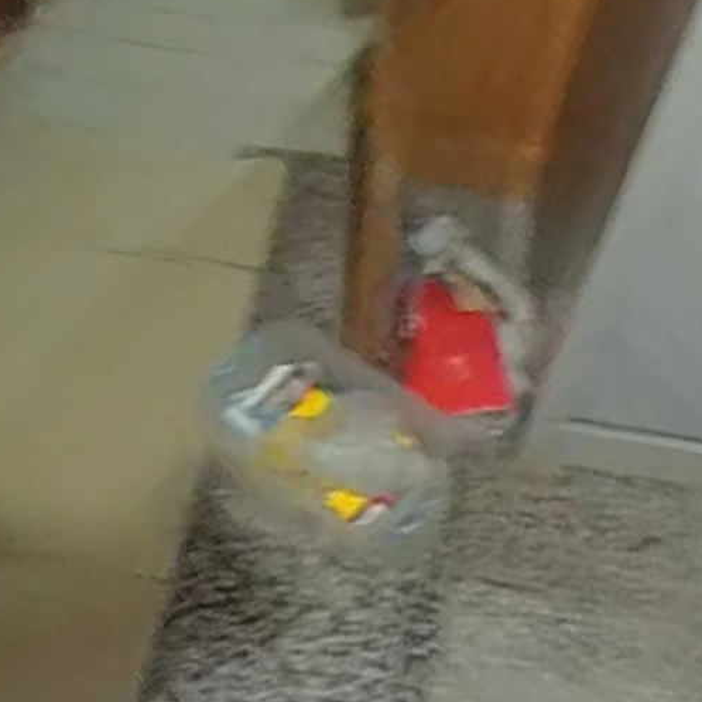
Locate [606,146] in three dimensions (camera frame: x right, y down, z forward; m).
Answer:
(0.394, -0.315, 1.540)

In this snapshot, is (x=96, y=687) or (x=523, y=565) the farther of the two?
(x=523, y=565)

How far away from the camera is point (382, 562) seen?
4.755 ft

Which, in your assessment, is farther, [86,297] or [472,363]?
[86,297]

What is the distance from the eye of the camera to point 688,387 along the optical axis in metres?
1.404

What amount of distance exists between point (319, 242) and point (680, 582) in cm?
91.8

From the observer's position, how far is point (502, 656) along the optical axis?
4.593 ft

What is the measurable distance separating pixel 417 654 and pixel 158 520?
0.422 metres

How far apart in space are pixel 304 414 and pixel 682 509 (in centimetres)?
61.5

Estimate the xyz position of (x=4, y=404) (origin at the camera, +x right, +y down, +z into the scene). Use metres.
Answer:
(-0.653, 0.101, 1.865)

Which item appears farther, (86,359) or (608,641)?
(86,359)

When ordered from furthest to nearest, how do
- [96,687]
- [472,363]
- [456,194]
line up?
[456,194]
[472,363]
[96,687]

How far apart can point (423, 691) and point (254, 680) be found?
0.234 meters

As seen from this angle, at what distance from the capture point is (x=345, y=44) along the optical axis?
6.897 feet

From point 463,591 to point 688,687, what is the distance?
0.340m

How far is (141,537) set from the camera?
1.452m

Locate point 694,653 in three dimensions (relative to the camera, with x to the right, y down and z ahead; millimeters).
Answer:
(496, 437, 1431)

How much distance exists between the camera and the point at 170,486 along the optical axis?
1.455m

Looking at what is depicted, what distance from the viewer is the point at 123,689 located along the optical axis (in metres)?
1.343

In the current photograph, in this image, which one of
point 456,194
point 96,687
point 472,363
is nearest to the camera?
point 96,687

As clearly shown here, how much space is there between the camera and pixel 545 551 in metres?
1.508

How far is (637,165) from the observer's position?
3.627 feet

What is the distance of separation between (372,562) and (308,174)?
0.805 m
